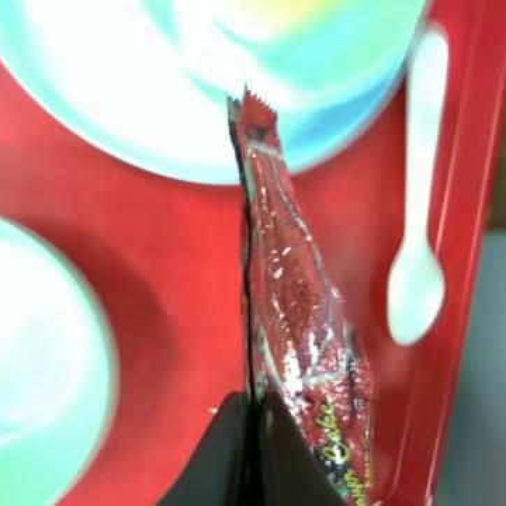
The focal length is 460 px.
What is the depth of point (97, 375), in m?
0.19
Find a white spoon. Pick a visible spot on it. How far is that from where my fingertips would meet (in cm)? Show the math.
Where the fingertips would meet: at (253, 415), depth ≈ 9.5 cm
White spoon: at (415, 276), depth ≈ 22.9 cm
Ahead = object depth - fingertip depth = 22.9 - 9.5 = 13.4 cm
Right of the fingertips ≈ 8.0 cm
Down from the fingertips ≈ -2.3 cm
Straight-line distance = sqrt(ahead^2 + right^2 + down^2) = sqrt(13.4^2 + 8.0^2 + (-2.3)^2) = 15.8 cm
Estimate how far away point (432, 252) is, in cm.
23.5
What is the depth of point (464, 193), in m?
0.23
